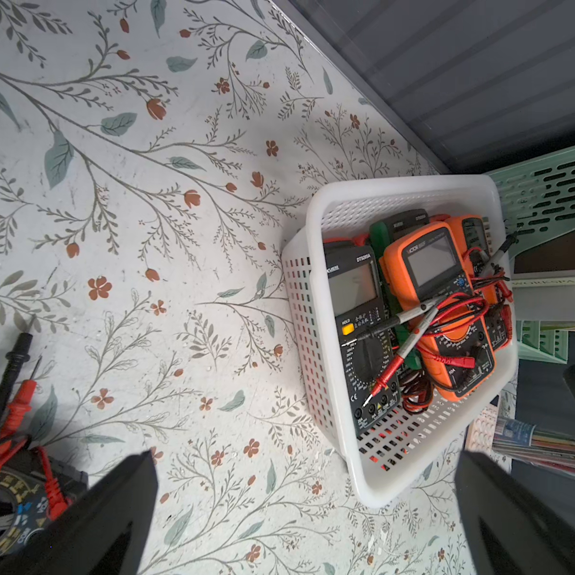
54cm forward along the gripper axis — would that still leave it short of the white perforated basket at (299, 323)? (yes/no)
No

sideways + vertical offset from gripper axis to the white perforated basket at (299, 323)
0.2cm to the left; 9.2cm down

